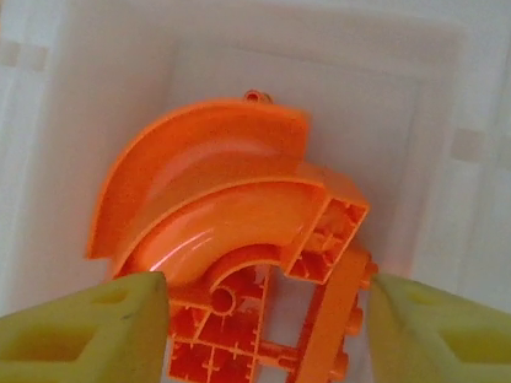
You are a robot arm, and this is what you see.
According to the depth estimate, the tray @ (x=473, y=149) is eleven centimetres from the camera.
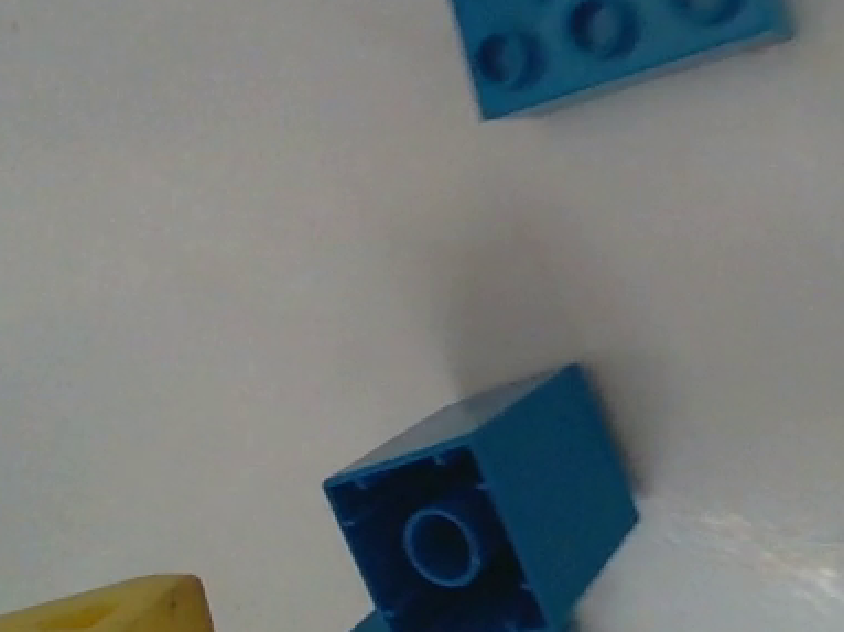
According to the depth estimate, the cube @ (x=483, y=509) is thirteen centimetres from the camera.
